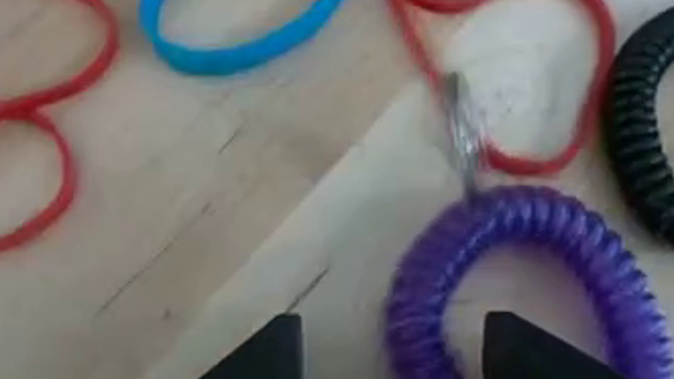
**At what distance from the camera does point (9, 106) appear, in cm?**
Its depth is about 12.2 centimetres.

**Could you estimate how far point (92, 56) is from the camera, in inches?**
Its depth is about 5.1 inches.

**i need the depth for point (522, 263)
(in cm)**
I'd say 12.0 centimetres.

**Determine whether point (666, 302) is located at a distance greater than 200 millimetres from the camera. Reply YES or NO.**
NO

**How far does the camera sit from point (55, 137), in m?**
Around 0.122 metres.

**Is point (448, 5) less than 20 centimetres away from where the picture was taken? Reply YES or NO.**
YES

